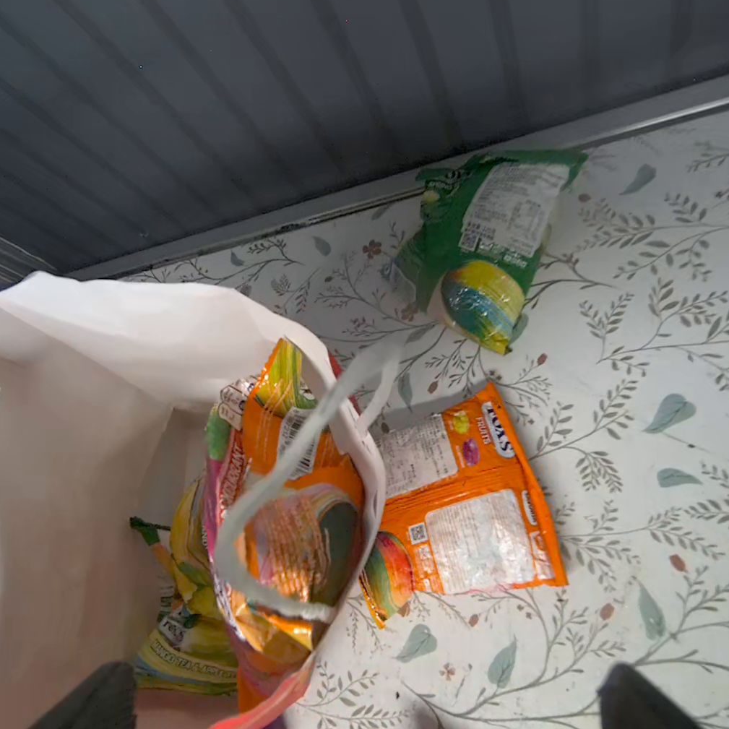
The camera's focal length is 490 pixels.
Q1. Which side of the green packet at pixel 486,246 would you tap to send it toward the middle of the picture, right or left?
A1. right

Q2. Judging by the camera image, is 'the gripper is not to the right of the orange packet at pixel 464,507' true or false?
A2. true

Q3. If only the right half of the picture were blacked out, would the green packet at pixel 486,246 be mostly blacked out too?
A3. yes

